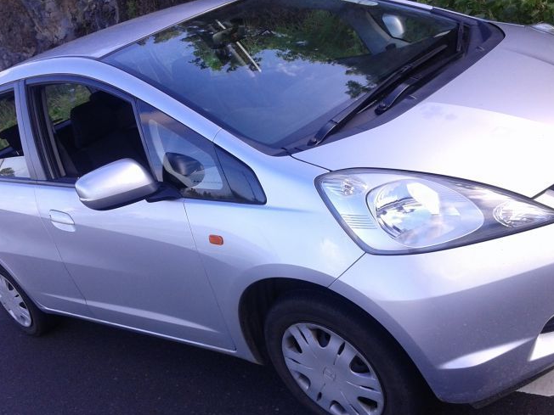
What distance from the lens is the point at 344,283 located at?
8.63 ft

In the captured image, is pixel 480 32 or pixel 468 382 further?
pixel 480 32

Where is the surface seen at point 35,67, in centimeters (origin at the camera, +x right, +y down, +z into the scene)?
(-127, -74, 396)

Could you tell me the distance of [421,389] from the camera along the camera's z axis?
282cm

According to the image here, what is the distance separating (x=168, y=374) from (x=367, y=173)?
6.14 feet

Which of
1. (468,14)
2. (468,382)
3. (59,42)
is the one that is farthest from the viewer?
(59,42)

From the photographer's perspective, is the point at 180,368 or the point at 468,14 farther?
the point at 468,14

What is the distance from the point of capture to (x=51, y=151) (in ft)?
13.0

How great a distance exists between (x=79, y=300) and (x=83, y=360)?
0.57 meters

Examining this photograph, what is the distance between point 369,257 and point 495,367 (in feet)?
1.86

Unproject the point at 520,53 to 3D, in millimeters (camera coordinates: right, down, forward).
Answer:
(1116, -709, 3506)

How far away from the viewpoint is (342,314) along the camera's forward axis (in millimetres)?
2739

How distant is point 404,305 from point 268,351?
87 centimetres

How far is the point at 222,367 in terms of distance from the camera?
395cm

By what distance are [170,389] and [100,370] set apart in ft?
1.91

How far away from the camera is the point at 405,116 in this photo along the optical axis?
2977 mm

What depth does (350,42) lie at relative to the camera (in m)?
3.84

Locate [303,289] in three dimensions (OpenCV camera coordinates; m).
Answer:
(0.10, 0.31, 2.86)

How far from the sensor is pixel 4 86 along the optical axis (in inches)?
166

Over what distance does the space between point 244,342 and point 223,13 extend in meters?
1.82

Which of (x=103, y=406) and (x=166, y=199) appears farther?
(x=103, y=406)

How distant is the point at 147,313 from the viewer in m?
3.60

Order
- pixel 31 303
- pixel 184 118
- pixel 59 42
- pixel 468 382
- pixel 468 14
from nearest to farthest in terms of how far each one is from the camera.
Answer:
pixel 468 382 → pixel 184 118 → pixel 31 303 → pixel 468 14 → pixel 59 42
